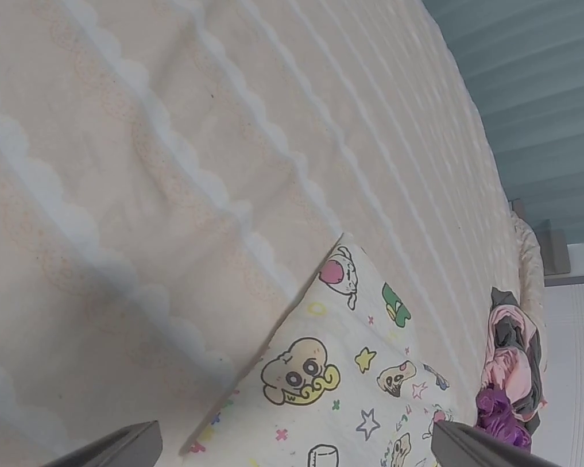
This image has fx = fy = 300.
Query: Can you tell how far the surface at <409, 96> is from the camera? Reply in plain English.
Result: The depth is 47.0 cm.
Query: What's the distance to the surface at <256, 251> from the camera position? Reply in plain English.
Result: Its depth is about 19.4 cm.
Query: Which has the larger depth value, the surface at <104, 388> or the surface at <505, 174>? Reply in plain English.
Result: The surface at <505, 174> is farther.
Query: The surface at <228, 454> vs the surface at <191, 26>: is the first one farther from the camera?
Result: no
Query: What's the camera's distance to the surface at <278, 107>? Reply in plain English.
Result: Its depth is about 23.9 cm.
